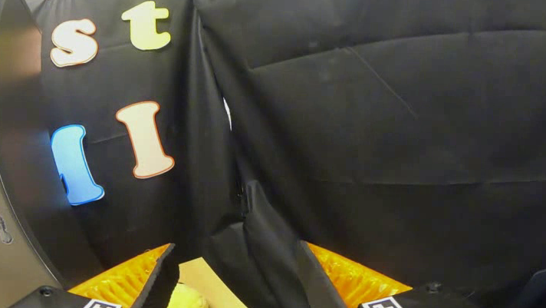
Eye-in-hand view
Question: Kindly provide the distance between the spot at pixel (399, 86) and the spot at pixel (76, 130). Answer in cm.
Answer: 87.1 centimetres

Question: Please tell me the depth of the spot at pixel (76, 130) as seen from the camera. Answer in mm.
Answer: 559 millimetres

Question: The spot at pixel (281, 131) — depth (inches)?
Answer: 27.3 inches

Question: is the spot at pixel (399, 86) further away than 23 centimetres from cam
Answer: Yep

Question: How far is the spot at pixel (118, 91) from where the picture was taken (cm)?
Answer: 67.5 centimetres

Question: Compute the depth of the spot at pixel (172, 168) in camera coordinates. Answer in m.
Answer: 0.824 metres

